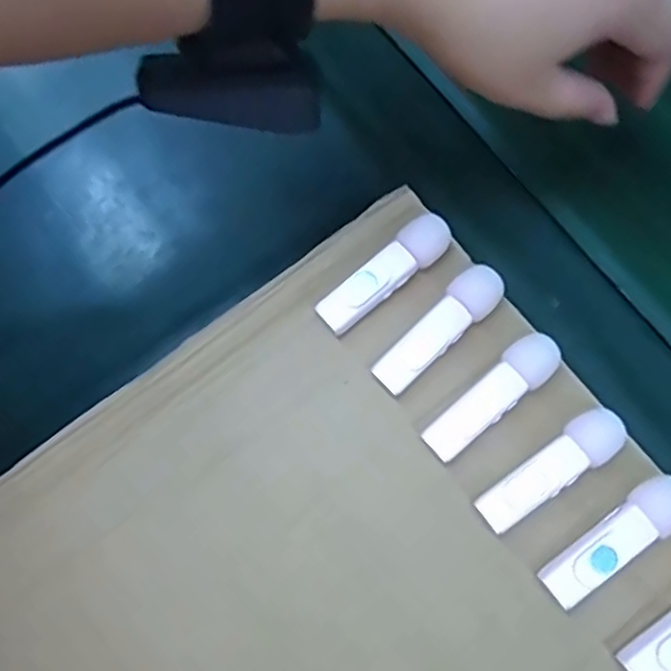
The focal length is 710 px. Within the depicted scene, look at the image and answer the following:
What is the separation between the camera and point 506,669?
10.43 inches

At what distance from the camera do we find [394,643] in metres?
0.269

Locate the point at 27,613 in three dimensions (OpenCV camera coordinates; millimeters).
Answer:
(-121, 109, 278)

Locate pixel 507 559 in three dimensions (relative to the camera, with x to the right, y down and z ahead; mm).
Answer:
(67, 87, 274)

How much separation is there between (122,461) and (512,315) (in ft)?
0.570

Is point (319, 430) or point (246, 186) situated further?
point (246, 186)

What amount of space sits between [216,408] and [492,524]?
4.80 inches

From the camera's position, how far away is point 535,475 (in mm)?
273

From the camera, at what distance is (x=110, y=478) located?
291 millimetres

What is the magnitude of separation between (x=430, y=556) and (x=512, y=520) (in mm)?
35

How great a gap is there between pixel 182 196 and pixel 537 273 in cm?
19.6

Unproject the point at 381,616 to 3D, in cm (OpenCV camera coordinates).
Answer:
(1.8, 10.8, 27.1)

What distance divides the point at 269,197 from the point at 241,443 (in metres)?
0.162

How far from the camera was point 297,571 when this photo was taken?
0.915 ft

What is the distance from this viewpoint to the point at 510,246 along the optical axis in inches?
14.24

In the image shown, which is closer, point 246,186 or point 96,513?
point 96,513

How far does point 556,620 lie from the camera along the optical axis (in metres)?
0.269

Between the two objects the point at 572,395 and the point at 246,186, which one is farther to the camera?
the point at 246,186

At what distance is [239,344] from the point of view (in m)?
0.307

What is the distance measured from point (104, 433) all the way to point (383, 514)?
0.395 feet

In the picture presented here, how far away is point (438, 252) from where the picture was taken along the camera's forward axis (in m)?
0.299
